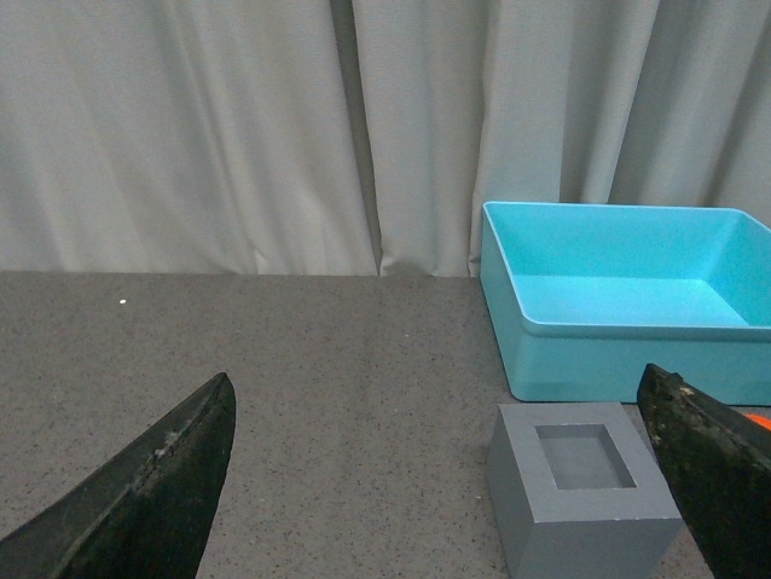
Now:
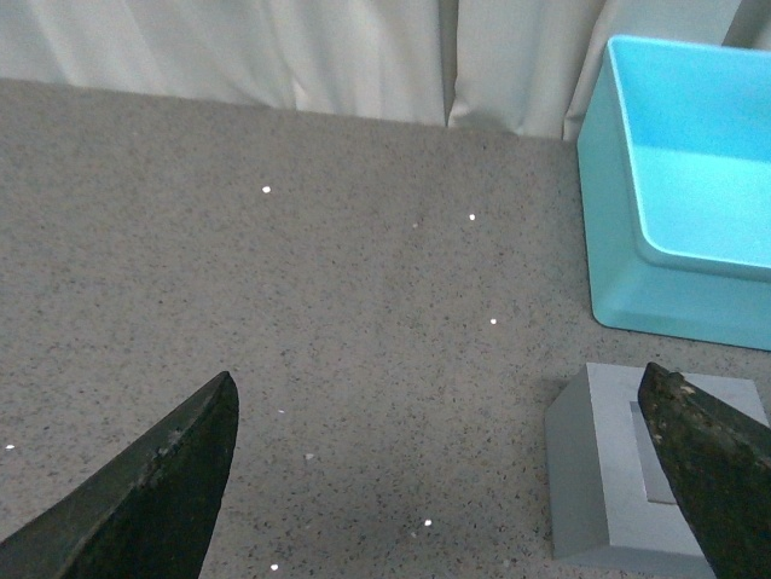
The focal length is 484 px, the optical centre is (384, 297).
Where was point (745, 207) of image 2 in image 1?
[612, 308]
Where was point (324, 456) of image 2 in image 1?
[302, 530]
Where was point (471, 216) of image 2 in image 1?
[406, 335]
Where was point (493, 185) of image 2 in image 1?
[421, 312]
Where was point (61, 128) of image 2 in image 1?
[57, 303]
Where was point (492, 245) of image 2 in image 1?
[425, 354]
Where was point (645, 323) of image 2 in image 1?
[551, 392]
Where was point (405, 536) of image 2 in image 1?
out of view
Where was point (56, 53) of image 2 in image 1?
[59, 248]
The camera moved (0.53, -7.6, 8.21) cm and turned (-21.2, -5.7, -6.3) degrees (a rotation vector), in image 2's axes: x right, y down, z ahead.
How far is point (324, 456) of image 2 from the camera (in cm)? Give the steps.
Match in image 1: (302, 530)
Lens distortion: small
Corrected for the turn = (302, 530) rotated by (21.2, 5.7, 6.3) degrees = (343, 327)
Shift in y = 327 - 456 = -129 px
Pixels from centre = 327 - 297 = 30 px
Depth = (focal length * move down - pixels from centre * move ahead) / shift = (484 * (-7.6) - 30 * 8.21) / (-129) = (-3678.4 - 246.3) / (-129) = -3924.7 / (-129) = 30.4 cm
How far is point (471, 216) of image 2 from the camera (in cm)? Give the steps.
Match in image 1: (406, 335)
Lens distortion: small
Corrected for the turn = (406, 335) rotated by (21.2, 5.7, 6.3) degrees = (463, 157)
Shift in y = 157 - 216 = -59 px
Pixels from centre = 157 - 297 = -140 px
Depth = (focal length * move down - pixels from centre * move ahead) / shift = (484 * (-7.6) - (-140) * 8.21) / (-59) = (-3678.4 - (-1149.4)) / (-59) = -2529 / (-59) = 42.9 cm
